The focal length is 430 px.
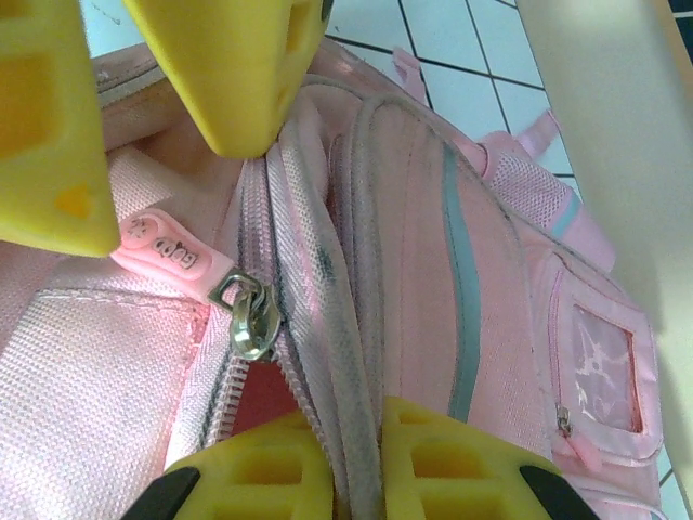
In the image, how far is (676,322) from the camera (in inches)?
16.09

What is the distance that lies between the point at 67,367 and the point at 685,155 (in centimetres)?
49.8

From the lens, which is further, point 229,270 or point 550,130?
point 550,130

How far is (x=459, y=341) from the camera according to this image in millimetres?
138

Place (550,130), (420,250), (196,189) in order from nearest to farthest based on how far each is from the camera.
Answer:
1. (196,189)
2. (420,250)
3. (550,130)

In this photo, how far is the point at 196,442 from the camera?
0.072 metres

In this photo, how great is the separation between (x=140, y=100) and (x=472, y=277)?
11.8 cm

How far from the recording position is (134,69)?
0.102m

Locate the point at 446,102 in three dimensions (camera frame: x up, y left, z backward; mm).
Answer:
(132, -82, -347)

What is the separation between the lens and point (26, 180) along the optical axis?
0.049m

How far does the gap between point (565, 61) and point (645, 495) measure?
42.2cm

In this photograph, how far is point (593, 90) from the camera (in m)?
0.445

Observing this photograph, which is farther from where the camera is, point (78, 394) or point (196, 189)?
point (196, 189)

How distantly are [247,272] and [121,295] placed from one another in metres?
0.025

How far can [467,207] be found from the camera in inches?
6.66

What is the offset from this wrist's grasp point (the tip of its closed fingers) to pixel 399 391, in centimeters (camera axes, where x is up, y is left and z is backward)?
(0.2, -1.1, -1.5)

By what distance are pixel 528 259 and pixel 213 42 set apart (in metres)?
0.206

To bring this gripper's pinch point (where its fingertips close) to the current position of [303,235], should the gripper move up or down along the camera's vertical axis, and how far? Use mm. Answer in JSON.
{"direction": "up", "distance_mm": 40}

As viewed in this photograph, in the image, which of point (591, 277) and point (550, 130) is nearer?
point (591, 277)

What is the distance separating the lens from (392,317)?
0.112 meters

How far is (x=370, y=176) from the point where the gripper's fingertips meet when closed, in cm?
6.2

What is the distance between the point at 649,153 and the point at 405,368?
433 millimetres

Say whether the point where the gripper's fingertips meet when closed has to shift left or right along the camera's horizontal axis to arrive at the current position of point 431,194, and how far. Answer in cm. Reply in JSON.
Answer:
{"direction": "right", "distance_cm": 2.8}

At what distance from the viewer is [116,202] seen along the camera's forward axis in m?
0.092

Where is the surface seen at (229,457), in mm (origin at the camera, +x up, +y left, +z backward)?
(-31, 19, -67)

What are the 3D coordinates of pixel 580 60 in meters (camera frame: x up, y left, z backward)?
(0.218, -0.251, -0.452)

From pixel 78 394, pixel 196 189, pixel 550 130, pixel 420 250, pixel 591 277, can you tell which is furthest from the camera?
pixel 550 130
